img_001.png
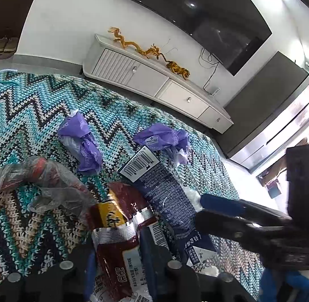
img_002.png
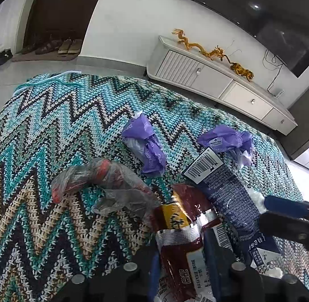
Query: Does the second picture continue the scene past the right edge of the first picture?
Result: No
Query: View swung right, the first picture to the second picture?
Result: No
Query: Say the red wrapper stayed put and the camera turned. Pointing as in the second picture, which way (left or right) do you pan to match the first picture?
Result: Right
